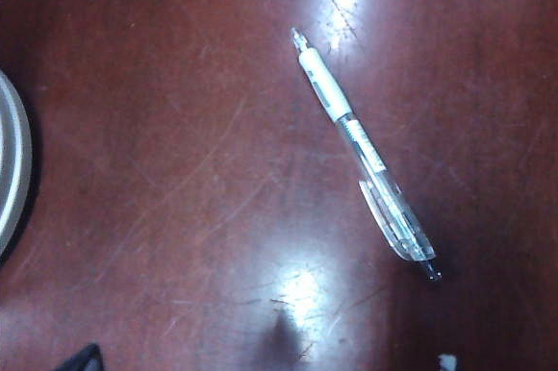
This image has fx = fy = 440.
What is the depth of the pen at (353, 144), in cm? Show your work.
Actual span ≈ 14.2 cm
Edge pixels: (291, 32), (429, 279)
Apparent span = √((429 − 291)² + (279 − 32)²) = 283 px
Distance = focal length × actual span ÷ apparent span = 440 × 14.2 ÷ 283 = 22.1 cm
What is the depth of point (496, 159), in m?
0.200
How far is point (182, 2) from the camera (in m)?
0.245
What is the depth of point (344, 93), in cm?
21.9
